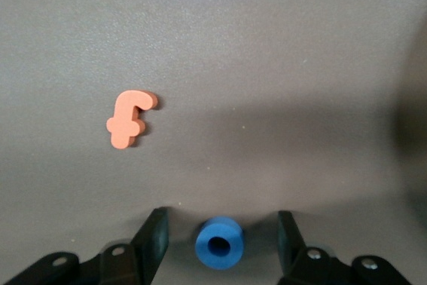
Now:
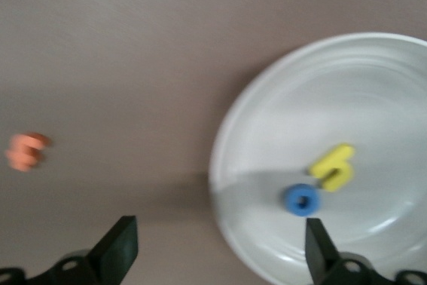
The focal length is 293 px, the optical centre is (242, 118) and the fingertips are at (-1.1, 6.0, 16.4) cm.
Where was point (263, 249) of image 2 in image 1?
out of view
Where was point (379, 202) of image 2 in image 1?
out of view
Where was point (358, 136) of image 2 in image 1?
out of view
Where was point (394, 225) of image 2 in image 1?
out of view
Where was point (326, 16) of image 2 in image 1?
out of view
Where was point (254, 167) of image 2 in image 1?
out of view
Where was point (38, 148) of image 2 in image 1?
[147, 110]
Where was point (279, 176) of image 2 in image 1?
out of view
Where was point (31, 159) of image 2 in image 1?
[136, 130]
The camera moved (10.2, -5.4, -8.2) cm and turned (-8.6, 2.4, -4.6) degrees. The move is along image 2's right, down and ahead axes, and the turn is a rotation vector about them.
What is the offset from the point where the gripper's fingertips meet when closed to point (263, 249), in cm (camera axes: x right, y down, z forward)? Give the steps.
Same point in image 1: out of view, so can't triangulate
Estimated depth ≈ 22.4 cm
Right of the camera = (x − centre x) × depth ÷ focal length = (263 − 242) × 22.4 ÷ 293 = 1.6 cm
Down from the camera = (y − centre y) × depth ÷ focal length = (249 − 118) × 22.4 ÷ 293 = 10.0 cm
From the fingertips = (right, down, depth) − fingertips = (1.6, 10.0, 22.4) − (-1.1, 6.0, 16.4) = (2.7, 4.0, 6.0) cm
Between the fingers? no
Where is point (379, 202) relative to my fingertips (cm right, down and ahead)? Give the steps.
Same point in image 1: out of view, so can't triangulate
Estimated depth ≈ 22.1 cm
Right of the camera ≈ 10.5 cm
Down from the camera ≈ 6.4 cm
From the fingertips = (right, down, depth) − fingertips = (10.5, 6.4, 22.1) − (-1.1, 6.0, 16.4) = (11.6, 0.4, 5.7) cm
Between the fingers? no
